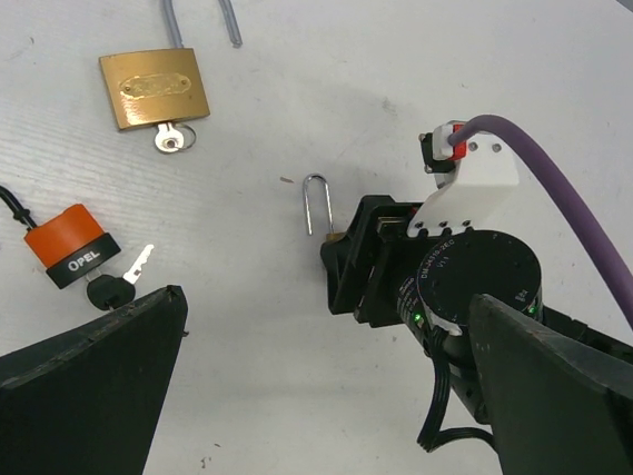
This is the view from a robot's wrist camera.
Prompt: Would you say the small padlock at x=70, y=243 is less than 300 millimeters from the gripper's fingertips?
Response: Yes

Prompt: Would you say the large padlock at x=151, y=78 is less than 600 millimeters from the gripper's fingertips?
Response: Yes

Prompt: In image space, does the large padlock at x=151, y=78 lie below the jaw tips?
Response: No

